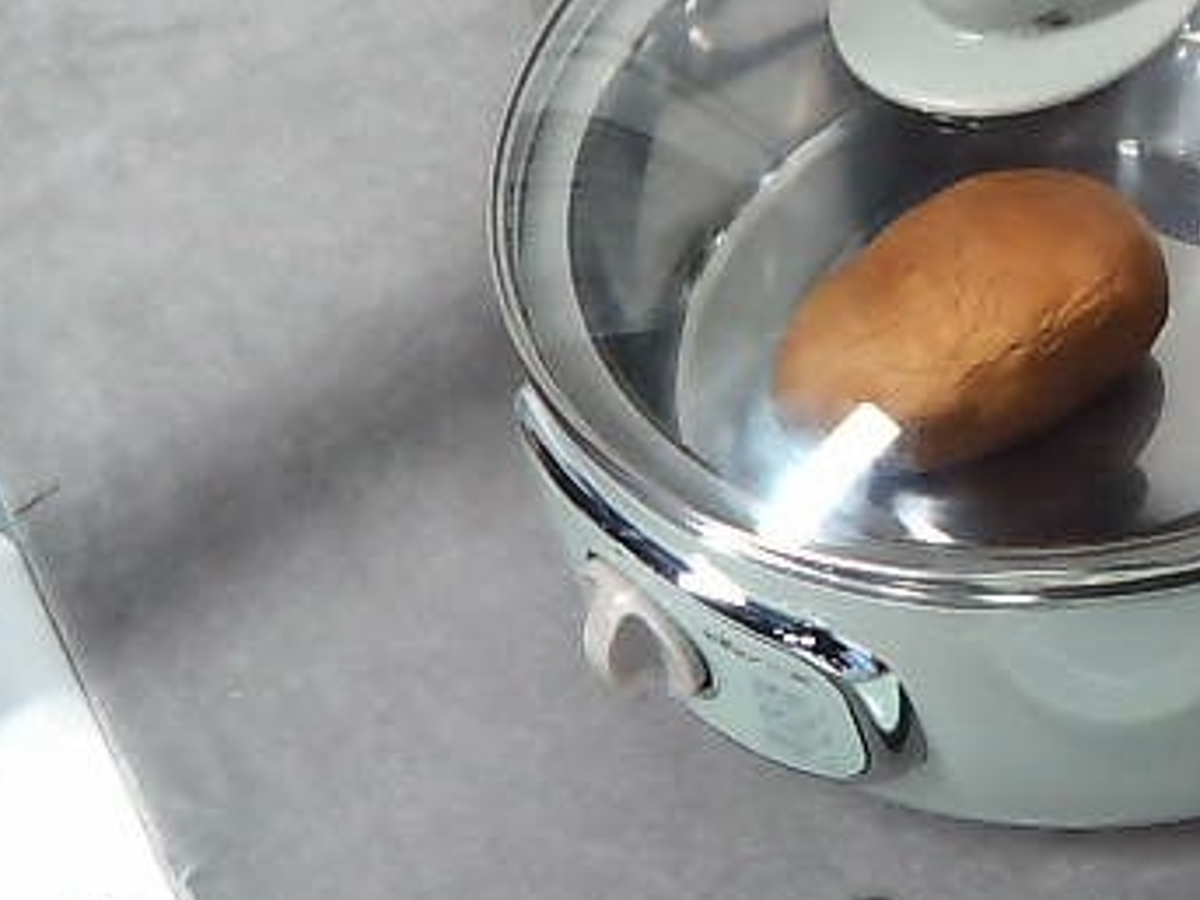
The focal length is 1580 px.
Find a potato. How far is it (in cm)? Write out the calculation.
Position in the image: (1005, 295)
Endpoints: (818, 426), (1136, 214)
Apparent size = √((1136 − 818)² + (426 − 214)²) = 382 px
Actual size ≈ 8.3 cm
Distance from the camera = focal length × actual size ÷ apparent size = 1580 × 8.3 ÷ 382 = 34.3 cm
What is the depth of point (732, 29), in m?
0.41
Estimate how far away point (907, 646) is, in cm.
30.2
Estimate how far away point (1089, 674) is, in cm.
29.9
